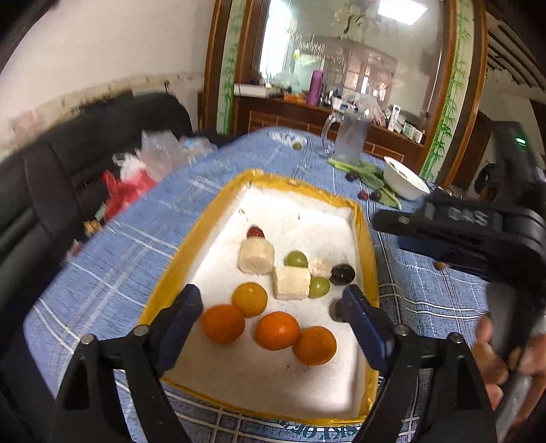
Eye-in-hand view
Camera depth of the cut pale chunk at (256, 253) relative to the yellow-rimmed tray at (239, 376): farther.
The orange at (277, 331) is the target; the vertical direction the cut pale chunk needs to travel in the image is down.
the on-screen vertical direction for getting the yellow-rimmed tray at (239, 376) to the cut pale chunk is up
